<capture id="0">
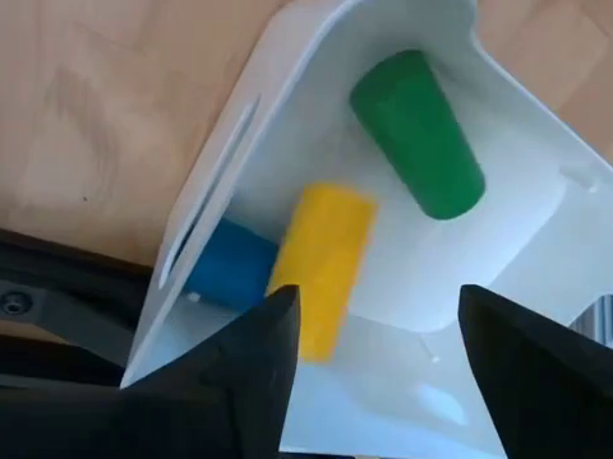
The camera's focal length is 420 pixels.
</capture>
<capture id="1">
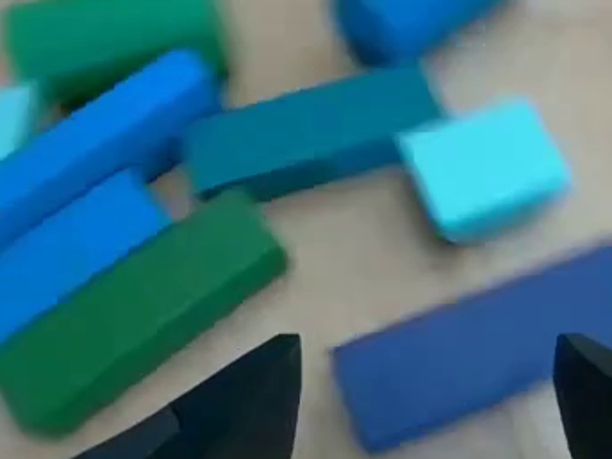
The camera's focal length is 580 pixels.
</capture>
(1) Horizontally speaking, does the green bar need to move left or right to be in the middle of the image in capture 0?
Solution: left
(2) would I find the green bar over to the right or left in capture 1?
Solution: left
